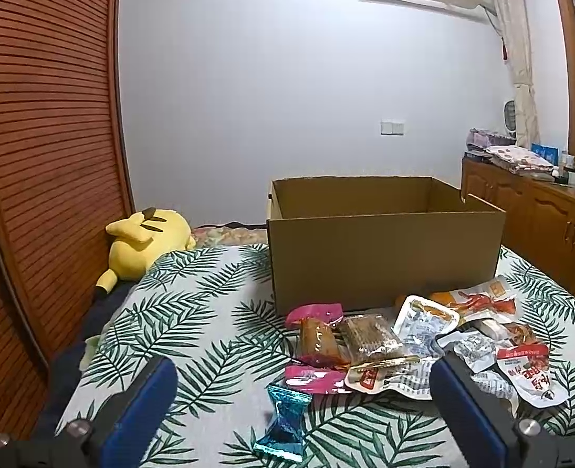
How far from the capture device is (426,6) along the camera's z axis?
1796 mm

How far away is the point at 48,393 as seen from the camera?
1.741 ft

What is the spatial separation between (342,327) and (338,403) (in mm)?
87

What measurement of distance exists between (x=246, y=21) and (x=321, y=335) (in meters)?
2.196

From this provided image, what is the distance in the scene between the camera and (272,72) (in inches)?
77.62

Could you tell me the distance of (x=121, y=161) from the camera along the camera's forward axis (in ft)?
3.759

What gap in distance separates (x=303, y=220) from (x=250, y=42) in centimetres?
202.2

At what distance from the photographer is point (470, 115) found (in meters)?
2.083

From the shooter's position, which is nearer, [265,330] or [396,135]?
[265,330]

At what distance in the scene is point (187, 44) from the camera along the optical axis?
1.861 m

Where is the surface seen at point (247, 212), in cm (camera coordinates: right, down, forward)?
(-28.4, -15.7, 229.5)

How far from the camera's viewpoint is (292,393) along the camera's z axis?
244 millimetres

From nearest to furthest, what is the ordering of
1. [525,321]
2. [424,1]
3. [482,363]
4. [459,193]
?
1. [482,363]
2. [525,321]
3. [459,193]
4. [424,1]

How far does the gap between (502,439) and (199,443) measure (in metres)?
0.237

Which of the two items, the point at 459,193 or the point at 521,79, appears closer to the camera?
the point at 459,193

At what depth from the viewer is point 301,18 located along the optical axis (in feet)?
6.038

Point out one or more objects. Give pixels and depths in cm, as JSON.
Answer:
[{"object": "blue twist-wrapped foil candy", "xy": [285, 424], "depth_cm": 21.7}, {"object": "open brown cardboard box", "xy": [386, 250], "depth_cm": 36.1}]

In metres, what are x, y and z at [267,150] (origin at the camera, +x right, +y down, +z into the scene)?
(-0.138, -0.569, 2.155)
